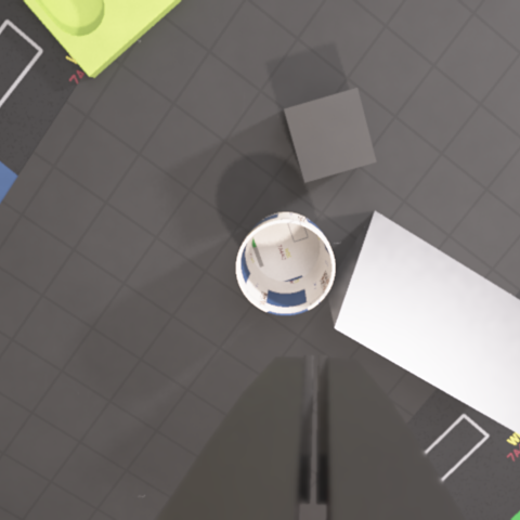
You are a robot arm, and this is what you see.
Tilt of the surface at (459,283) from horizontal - 52°
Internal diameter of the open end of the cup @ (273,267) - 5cm
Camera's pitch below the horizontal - 76°
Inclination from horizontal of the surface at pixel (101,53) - 1°
